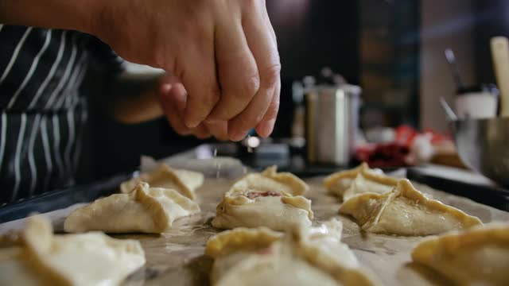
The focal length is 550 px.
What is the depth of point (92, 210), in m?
0.512
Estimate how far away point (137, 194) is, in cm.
53.0
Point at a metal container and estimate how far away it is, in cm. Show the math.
Position in the image: (332, 123)
Edge pixels: (327, 163), (336, 86)
Size in pixels = √((336 − 327)² + (163 − 86)²) = 78 px
Physical size ≈ 13.0 cm
Distance from the camera = focal length × physical size ÷ size in pixels = 550 × 13.0 ÷ 78 = 91.7 cm
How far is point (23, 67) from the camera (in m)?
0.664
